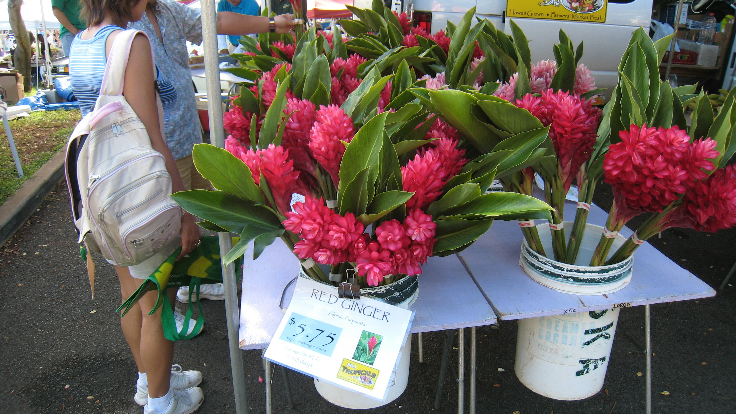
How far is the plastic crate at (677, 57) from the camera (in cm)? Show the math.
Edge pixels: (663, 55), (697, 58)
Physical span parallel to the image plane ≈ 33.5 cm
Apparent span = √((697 − 663)² + (58 − 55)²) = 34 px
Focal length ≈ 450 px
Distance from the camera = focal length × physical span / apparent span = 450 × 33.5 / 34 = 443.4 cm
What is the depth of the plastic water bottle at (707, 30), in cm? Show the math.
Edge pixels: (711, 12), (704, 44)
Physical span parallel to the image plane ≈ 33.7 cm
Apparent span = √((711 − 704)² + (44 − 12)²) = 33 px
Distance from the camera = focal length × physical span / apparent span = 450 × 33.7 / 33 = 459.5 cm
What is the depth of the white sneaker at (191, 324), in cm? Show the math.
Edge pixels: (174, 311), (203, 328)
Physical span parallel to the image plane ≈ 17.5 cm
Apparent span = √((203 − 174)² + (328 − 311)²) = 34 px
Distance from the camera = focal length × physical span / apparent span = 450 × 17.5 / 34 = 231.6 cm
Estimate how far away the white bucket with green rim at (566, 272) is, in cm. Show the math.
Edge pixels: (520, 253), (633, 263)
Physical span parallel to the image plane ≈ 28.9 cm
Apparent span = √((633 − 520)² + (263 − 253)²) = 113 px
Distance from the camera = focal length × physical span / apparent span = 450 × 28.9 / 113 = 115.1 cm
